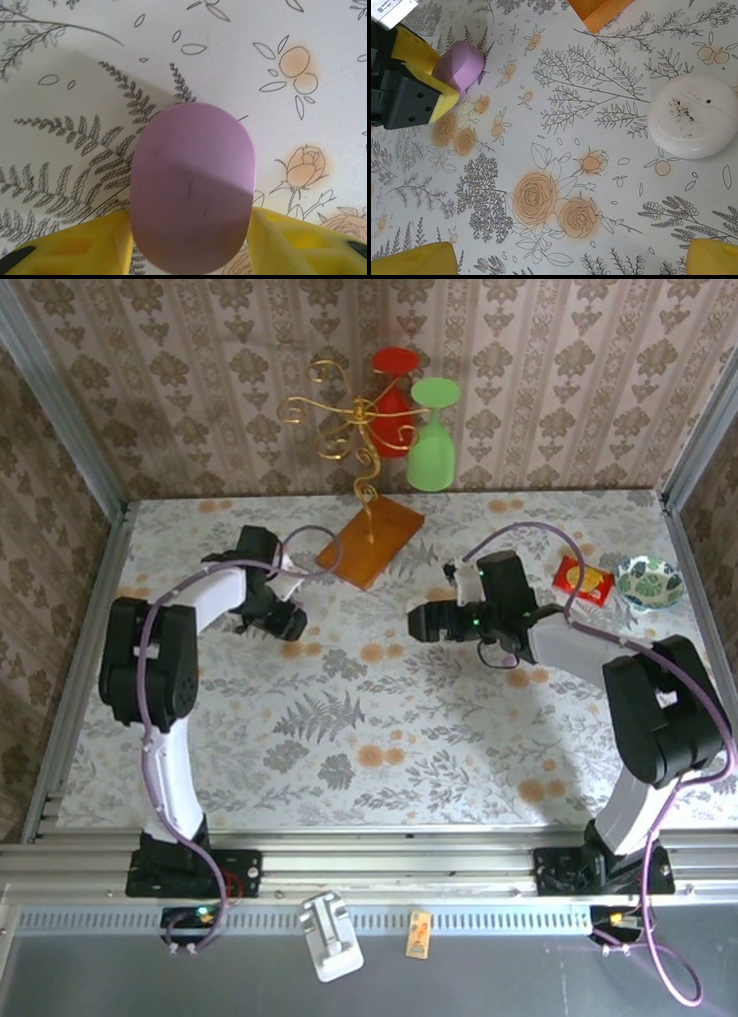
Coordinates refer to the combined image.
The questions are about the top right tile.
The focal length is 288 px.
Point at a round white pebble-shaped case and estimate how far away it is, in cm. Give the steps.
Location: (693, 116)
Opposite edges: (694, 74), (694, 159)
Size in the image = 159 − 74 = 85 px
Real size ≈ 4.8 cm
Distance from the camera = focal length × real size ÷ size in the image = 288 × 4.8 ÷ 85 = 16.3 cm
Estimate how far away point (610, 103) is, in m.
0.206
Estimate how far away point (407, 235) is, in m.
0.289
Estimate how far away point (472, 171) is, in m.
0.264
